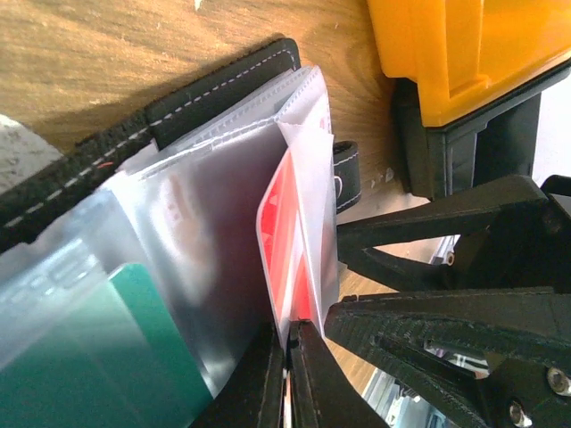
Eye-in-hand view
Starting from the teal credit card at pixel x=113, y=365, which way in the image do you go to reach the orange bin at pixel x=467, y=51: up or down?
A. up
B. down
A
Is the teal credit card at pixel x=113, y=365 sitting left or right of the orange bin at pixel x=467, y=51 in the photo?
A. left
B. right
A
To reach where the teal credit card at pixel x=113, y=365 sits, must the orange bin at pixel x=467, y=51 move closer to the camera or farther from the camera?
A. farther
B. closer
B
